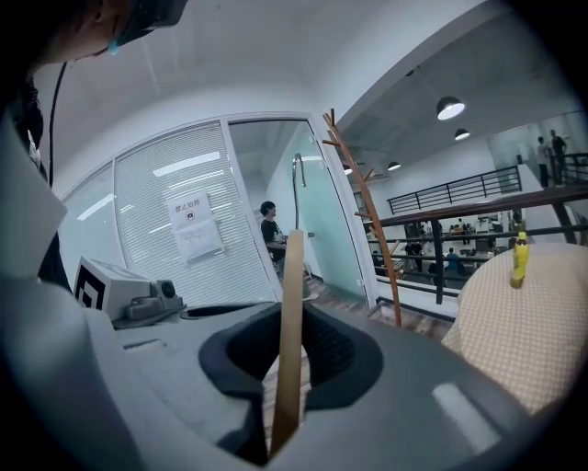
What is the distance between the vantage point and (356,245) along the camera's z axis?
56.91 inches

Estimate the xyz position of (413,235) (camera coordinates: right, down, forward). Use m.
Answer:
(7.049, 0.020, 6.739)

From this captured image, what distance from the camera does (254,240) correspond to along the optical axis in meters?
1.082

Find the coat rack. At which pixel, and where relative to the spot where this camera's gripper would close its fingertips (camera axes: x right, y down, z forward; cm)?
(372, 206), offset (38.4, -19.0, 50.9)

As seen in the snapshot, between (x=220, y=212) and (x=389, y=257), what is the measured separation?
3.804 ft

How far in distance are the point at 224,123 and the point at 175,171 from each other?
0.623 meters

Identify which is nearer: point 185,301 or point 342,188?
point 185,301

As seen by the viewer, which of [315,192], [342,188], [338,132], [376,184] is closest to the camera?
[338,132]

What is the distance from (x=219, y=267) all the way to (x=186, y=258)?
0.262 metres

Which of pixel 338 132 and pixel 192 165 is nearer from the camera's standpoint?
pixel 338 132

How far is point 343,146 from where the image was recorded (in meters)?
0.608

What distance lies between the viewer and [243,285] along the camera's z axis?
3.398 feet

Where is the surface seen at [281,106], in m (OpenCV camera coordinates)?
(-0.148, -1.440, 1.223)

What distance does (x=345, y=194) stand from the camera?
1.411 meters

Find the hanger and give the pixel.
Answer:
[292,304]

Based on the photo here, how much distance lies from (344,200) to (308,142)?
86.4cm

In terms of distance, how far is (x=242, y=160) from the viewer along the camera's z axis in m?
3.185

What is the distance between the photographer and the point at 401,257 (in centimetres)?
126.2

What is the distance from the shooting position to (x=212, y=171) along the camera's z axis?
0.979 m
